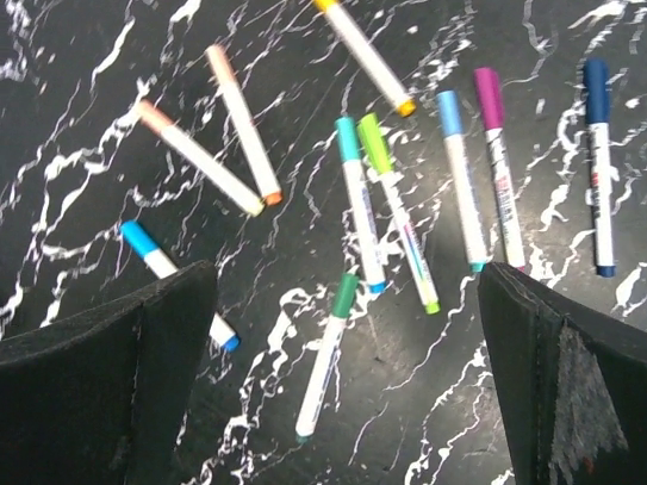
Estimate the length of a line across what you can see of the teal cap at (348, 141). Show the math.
True size ~ 3.2 cm
Endpoints: (344, 116), (351, 160)
Size in the image = sqrt((351 - 344)**2 + (160 - 116)**2) = 45 px
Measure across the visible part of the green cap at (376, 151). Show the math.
True size ~ 4.0 cm
Endpoints: (364, 117), (384, 172)
Size in the image = sqrt((384 - 364)**2 + (172 - 117)**2) = 59 px
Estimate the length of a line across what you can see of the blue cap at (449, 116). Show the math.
True size ~ 2.9 cm
Endpoints: (446, 91), (452, 133)
Size in the image = sqrt((452 - 446)**2 + (133 - 91)**2) = 42 px
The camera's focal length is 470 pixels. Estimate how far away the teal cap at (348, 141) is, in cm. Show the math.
Distance = focal length * true size / size in the image = 470 * 3.2 / 45 = 33.4 cm
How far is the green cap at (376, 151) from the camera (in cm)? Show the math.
Distance = focal length * true size / size in the image = 470 * 4.0 / 59 = 31.9 cm
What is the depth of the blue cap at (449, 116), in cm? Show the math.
Distance = focal length * true size / size in the image = 470 * 2.9 / 42 = 32.5 cm
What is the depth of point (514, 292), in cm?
11.5
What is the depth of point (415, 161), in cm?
32.5
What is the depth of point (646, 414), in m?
0.063
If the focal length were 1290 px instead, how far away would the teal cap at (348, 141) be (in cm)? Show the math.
Distance = focal length * true size / size in the image = 1290 * 3.2 / 45 = 91.7 cm
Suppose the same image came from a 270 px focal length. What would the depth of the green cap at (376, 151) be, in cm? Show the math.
Distance = focal length * true size / size in the image = 270 * 4.0 / 59 = 18.3 cm
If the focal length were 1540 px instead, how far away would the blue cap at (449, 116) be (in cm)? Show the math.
Distance = focal length * true size / size in the image = 1540 * 2.9 / 42 = 106.3 cm
